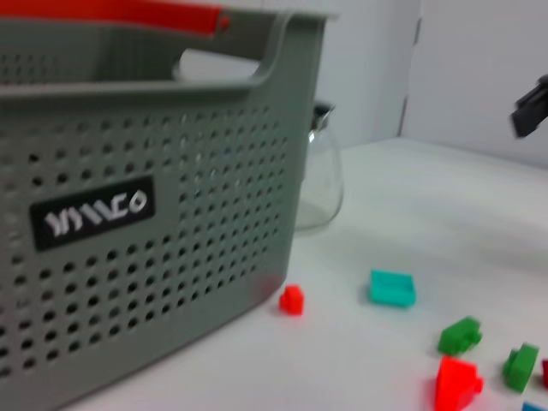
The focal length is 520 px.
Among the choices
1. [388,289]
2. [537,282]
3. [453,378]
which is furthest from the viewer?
[537,282]

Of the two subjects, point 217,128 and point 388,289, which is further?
point 388,289

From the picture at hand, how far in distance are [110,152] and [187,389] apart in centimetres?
13.6

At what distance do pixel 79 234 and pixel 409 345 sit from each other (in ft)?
0.718

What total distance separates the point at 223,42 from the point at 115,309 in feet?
0.797

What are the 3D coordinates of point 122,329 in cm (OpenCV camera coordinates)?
(-7.3, 6.0, 26.2)

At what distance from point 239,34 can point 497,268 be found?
0.295 metres

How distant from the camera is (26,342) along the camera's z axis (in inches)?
8.90

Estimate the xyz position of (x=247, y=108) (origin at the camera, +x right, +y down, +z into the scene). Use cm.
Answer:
(-1.1, -5.4, 28.1)

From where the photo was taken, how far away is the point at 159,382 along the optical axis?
0.933ft

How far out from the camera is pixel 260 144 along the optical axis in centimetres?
30.0

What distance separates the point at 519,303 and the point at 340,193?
0.188 m

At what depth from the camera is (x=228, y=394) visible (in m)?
0.280

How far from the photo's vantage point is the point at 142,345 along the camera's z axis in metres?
0.276

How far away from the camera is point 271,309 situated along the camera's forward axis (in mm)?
363

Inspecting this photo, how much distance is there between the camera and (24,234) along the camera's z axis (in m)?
0.208

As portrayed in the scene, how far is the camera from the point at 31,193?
0.673ft

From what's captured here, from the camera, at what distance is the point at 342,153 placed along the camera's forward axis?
2.653ft

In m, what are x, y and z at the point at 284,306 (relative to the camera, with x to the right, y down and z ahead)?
(0.011, 0.067, 0.358)

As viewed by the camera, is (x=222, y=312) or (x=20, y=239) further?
(x=222, y=312)

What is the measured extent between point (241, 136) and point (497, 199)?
0.471m

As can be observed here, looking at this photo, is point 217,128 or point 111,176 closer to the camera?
point 111,176

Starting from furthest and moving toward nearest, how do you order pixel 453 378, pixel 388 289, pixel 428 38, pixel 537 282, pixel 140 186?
pixel 428 38 > pixel 537 282 > pixel 388 289 > pixel 453 378 > pixel 140 186
